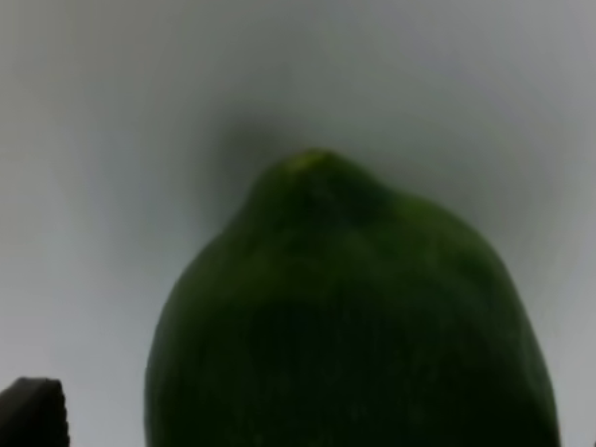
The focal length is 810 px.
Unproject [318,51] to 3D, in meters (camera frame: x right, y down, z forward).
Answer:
(0.003, -0.027, 0.127)

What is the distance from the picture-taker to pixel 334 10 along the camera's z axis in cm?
12.4

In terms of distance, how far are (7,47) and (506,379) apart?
8.8cm

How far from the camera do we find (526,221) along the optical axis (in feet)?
0.459

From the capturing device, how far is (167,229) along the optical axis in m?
0.141

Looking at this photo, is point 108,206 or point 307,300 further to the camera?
point 108,206

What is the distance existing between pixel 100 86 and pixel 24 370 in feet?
0.189

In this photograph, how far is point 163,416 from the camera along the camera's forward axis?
11.2cm

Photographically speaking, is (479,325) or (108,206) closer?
(479,325)

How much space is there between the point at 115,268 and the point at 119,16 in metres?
0.044

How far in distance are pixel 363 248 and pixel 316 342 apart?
0.61 inches

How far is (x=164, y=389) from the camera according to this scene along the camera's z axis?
0.113 meters

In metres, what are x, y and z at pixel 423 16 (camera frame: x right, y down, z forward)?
(0.019, -0.032, 0.124)

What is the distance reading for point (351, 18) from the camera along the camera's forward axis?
0.124 meters

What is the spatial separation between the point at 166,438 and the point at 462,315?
0.139 ft

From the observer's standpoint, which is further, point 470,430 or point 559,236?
point 559,236

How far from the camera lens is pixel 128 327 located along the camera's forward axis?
15.0 cm

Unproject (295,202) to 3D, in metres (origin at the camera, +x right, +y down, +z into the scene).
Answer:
(0.000, -0.003, 0.119)

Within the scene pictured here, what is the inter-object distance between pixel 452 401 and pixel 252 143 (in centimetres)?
5.5

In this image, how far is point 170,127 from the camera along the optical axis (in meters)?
0.132

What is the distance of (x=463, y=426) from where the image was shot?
0.330 feet
